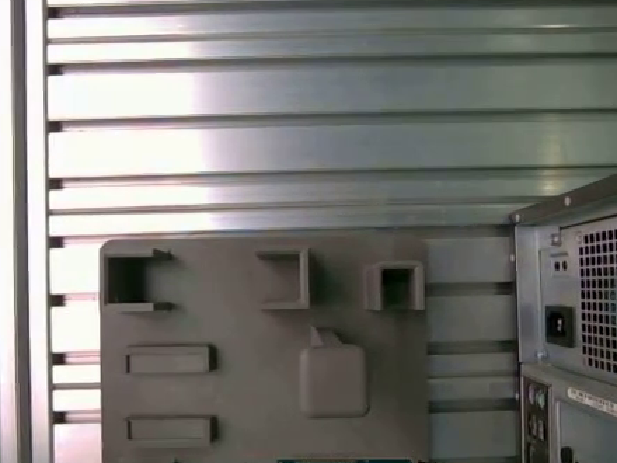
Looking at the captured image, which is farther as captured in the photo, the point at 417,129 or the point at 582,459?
the point at 417,129

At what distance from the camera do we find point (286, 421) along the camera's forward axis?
0.36m

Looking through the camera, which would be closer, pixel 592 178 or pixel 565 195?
pixel 565 195

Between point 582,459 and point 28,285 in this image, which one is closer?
point 582,459

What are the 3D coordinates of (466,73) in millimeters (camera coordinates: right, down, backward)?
(110, -109, -393)

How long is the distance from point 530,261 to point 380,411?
0.466ft

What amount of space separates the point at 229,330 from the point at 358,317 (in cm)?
8.7

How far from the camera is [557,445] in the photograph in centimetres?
30.3

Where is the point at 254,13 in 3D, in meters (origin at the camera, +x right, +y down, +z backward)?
(-0.037, -0.151, -0.398)

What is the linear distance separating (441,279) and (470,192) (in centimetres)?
6.4

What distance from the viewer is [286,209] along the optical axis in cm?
38.3

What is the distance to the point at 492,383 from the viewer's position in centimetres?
37.0

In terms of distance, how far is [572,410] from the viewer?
0.29 m

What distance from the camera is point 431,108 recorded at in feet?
1.28

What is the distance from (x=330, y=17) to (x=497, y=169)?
0.16 metres

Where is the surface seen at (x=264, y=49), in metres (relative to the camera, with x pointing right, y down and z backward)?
(-0.031, -0.125, -0.395)

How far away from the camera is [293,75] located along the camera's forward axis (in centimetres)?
39.3

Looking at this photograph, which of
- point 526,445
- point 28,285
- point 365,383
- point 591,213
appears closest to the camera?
point 365,383

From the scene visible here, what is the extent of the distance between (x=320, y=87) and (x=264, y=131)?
1.94 inches

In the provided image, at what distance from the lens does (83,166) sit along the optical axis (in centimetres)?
38.7

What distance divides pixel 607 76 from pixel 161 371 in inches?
14.44

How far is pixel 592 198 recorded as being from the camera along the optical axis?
0.27 metres

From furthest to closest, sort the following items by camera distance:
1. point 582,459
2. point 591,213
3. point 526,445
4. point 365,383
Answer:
point 526,445 > point 591,213 > point 582,459 > point 365,383
